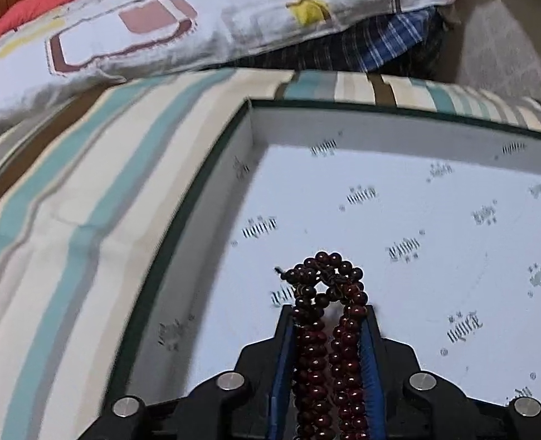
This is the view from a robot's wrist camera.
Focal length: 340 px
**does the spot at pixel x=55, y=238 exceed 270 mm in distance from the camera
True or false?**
false

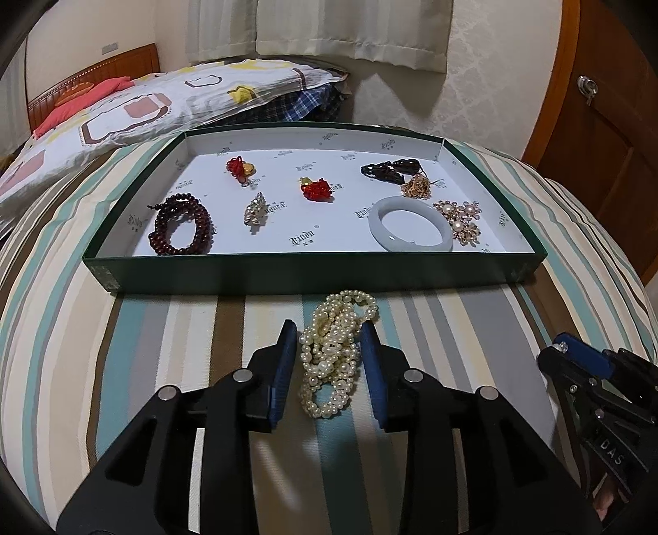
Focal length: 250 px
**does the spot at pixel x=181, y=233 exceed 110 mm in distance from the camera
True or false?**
true

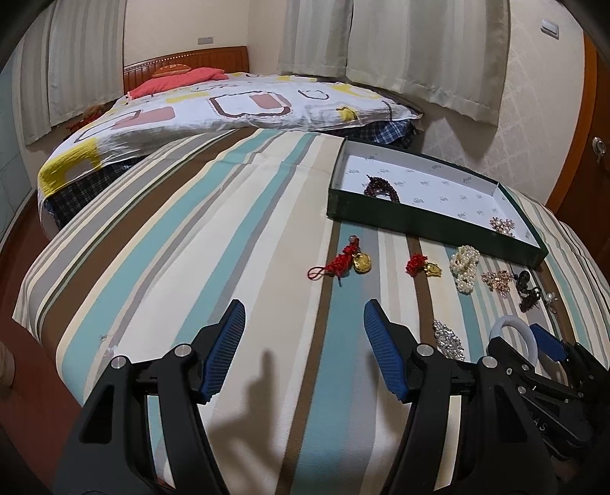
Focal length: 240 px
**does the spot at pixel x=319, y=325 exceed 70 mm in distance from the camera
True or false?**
true

